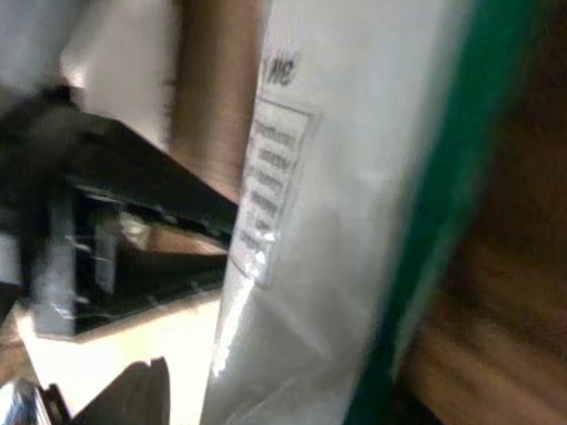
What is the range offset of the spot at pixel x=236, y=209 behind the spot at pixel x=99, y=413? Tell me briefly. Just about 9.3 centimetres.
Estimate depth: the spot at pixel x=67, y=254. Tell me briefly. Close to 14.0 centimetres.
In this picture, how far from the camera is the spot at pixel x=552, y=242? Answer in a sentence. It's 10.8 centimetres away.
